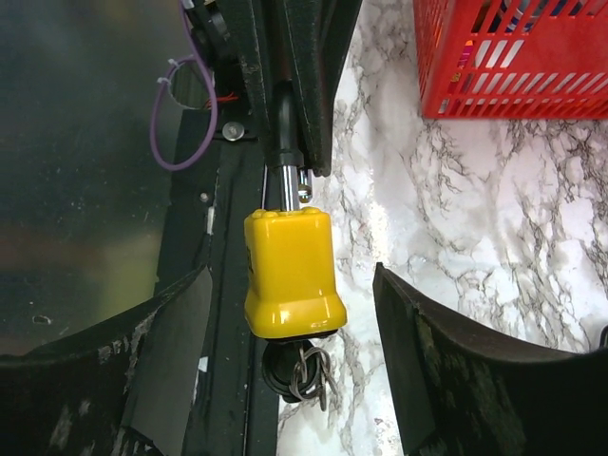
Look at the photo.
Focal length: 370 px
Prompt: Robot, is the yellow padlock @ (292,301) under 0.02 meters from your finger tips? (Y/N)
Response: N

